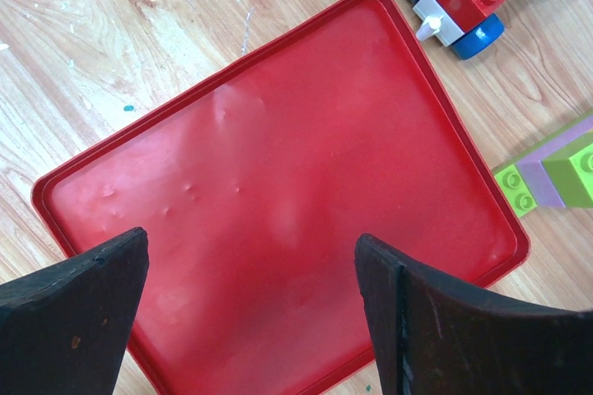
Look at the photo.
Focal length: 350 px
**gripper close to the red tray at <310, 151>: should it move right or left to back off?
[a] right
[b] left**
b

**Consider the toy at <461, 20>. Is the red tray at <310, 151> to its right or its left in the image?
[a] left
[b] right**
a

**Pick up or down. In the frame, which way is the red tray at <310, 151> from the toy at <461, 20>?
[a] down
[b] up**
a

